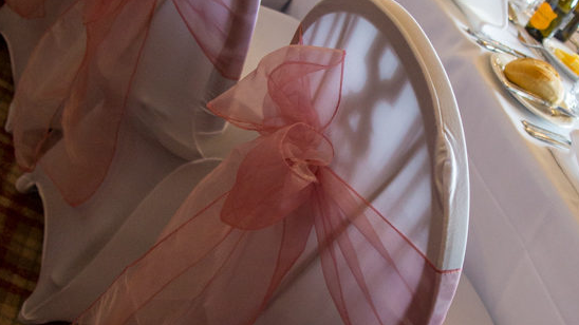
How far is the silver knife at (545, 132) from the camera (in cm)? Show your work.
Edges: (523, 129), (571, 141)
True span across the view ≈ 9.0 cm
Span in the image = √((571 - 523)² + (141 - 129)²) = 49 px
Focal length ≈ 840 px
Depth = focal length · true span / span in the image = 840 · 9.0 / 49 = 154.3 cm
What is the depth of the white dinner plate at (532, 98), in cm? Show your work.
Edges: (489, 65), (572, 116)
True span across the view ≈ 18.8 cm
Span in the image = √((572 - 489)² + (116 - 65)²) = 97 px
Depth = focal length · true span / span in the image = 840 · 18.8 / 97 = 162.8 cm
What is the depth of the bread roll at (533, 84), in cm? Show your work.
Edges: (505, 64), (562, 94)
True span across the view ≈ 12.6 cm
Span in the image = √((562 - 505)² + (94 - 64)²) = 64 px
Depth = focal length · true span / span in the image = 840 · 12.6 / 64 = 165.4 cm
